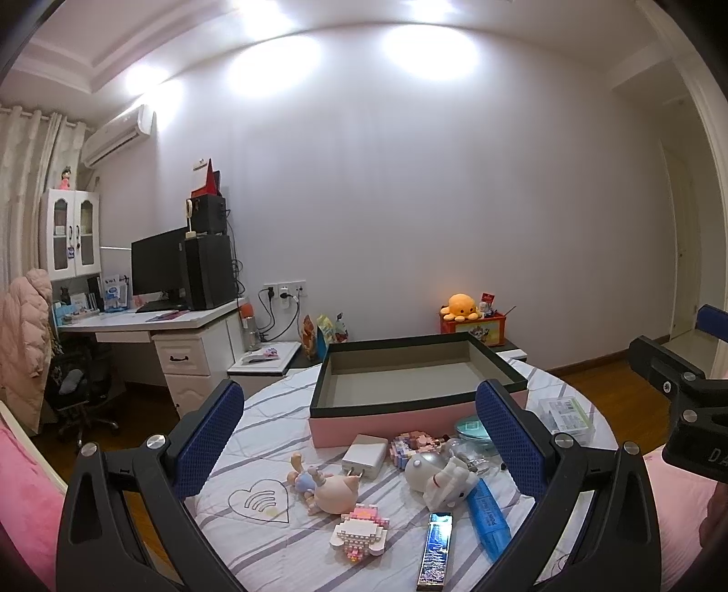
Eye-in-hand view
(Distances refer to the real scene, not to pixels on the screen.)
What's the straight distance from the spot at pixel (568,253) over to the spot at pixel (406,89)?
I'd say 1.450 metres.
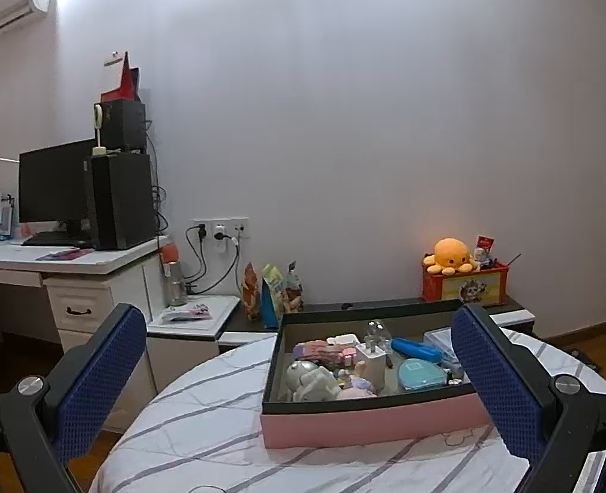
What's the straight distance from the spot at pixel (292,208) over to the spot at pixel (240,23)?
I'd say 0.854 metres.
